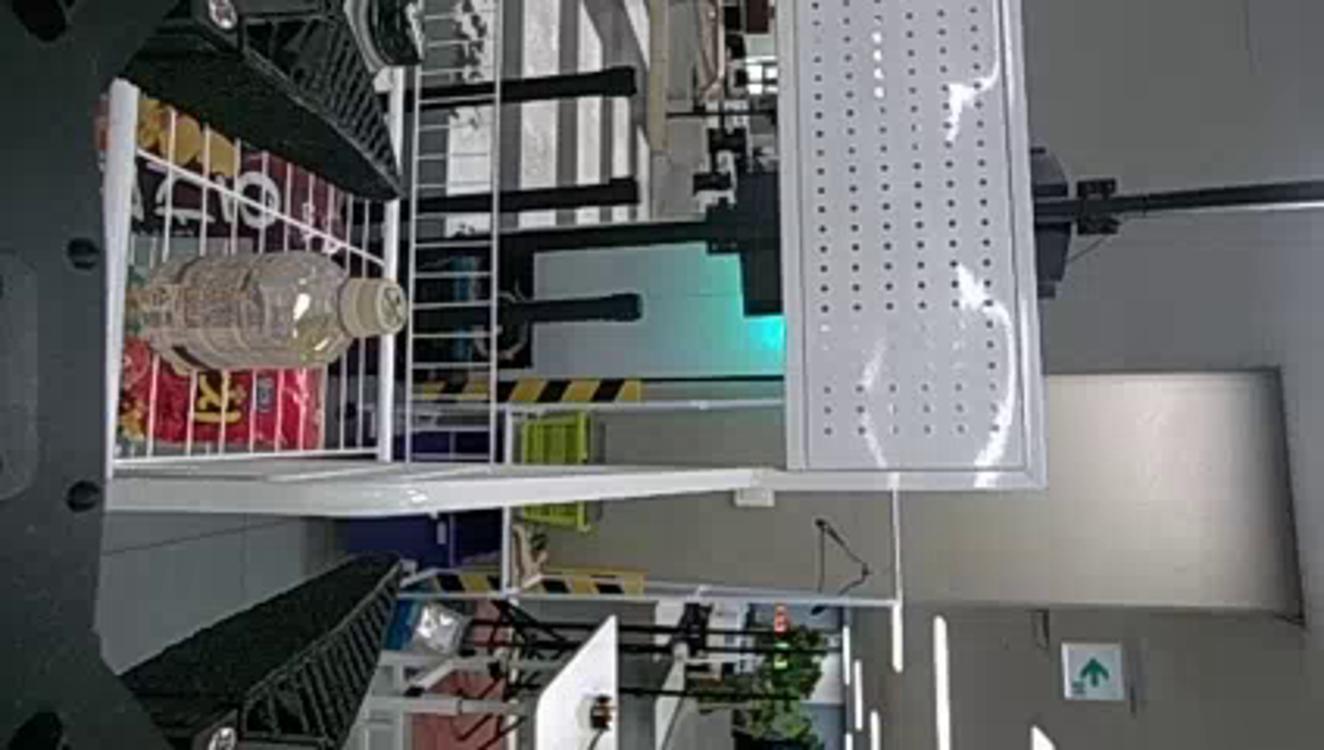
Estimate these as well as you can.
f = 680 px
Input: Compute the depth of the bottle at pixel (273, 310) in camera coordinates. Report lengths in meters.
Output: 0.340
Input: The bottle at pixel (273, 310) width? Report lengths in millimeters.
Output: 59
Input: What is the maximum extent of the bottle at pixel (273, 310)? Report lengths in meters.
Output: 0.132
